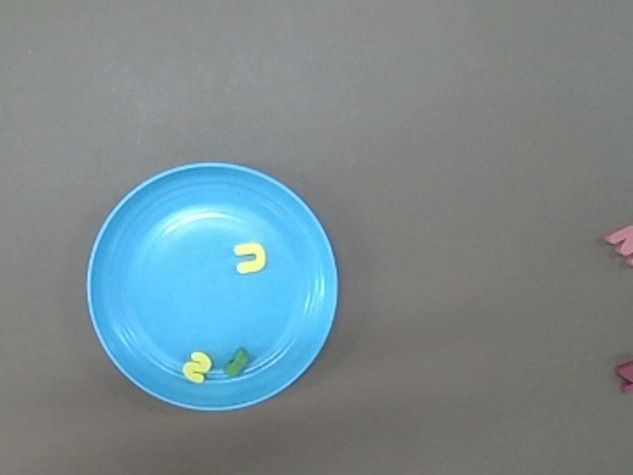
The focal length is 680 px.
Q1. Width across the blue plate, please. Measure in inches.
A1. The blue plate: about 7.8 inches.

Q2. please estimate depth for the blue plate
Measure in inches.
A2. I'd say 22.0 inches.

